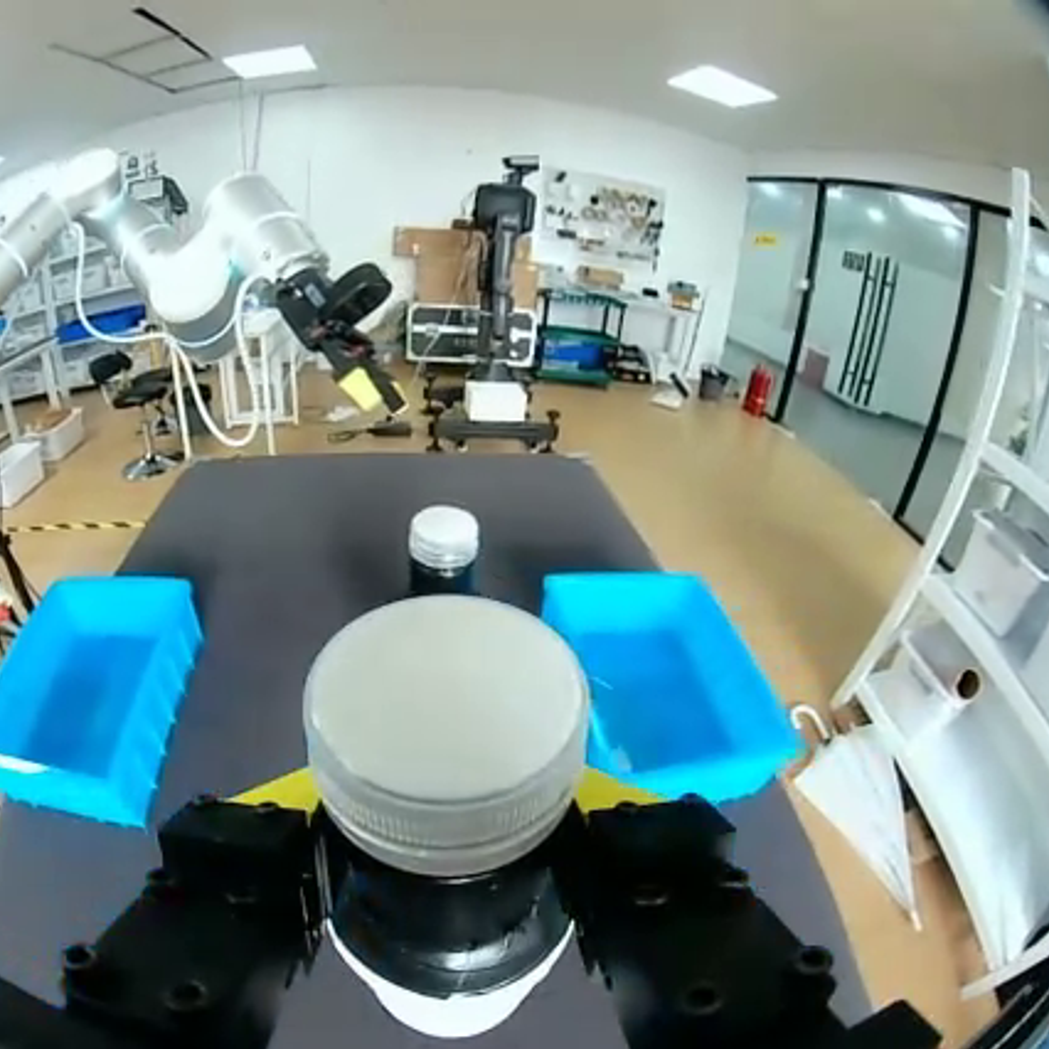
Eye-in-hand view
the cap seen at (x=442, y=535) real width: 4.0 cm
